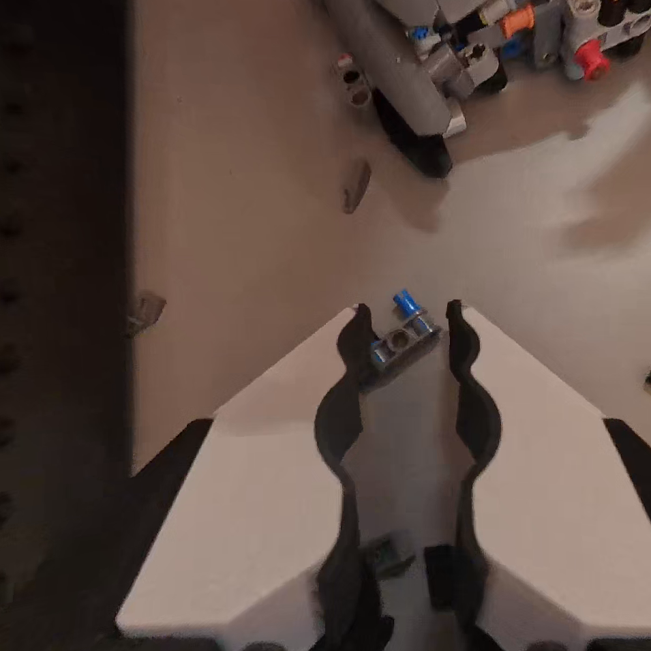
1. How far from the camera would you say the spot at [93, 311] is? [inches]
7.3 inches
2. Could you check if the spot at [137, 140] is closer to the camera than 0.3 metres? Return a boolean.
true
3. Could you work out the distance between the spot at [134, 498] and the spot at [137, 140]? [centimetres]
16.3 centimetres
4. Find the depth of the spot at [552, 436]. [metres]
0.084 metres
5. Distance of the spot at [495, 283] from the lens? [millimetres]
158 millimetres
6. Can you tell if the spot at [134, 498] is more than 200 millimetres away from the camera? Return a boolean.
false
